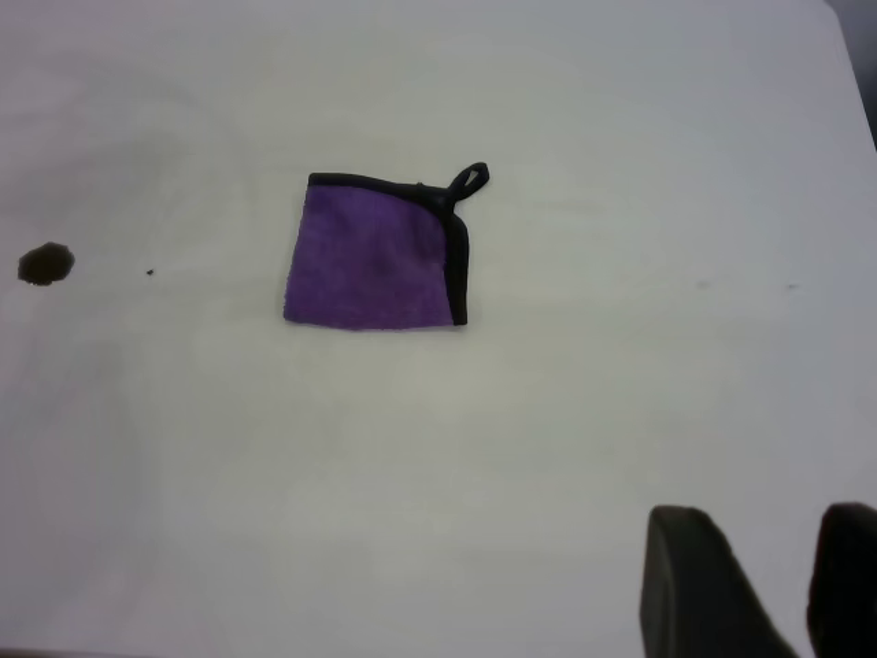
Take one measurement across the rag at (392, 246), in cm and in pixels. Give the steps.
True span ≈ 11.7 cm
Edges: (295, 246), (469, 246)
Span in the image = 469 - 295 = 174 px
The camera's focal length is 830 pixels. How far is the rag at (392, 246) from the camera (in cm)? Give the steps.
Depth = focal length × true span / span in the image = 830 × 11.7 / 174 = 55.8 cm
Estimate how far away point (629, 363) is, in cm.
53.0
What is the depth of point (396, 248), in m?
0.554
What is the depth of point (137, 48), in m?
0.671
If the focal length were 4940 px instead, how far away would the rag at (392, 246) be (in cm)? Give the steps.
Depth = focal length × true span / span in the image = 4940 × 11.7 / 174 = 332.2 cm
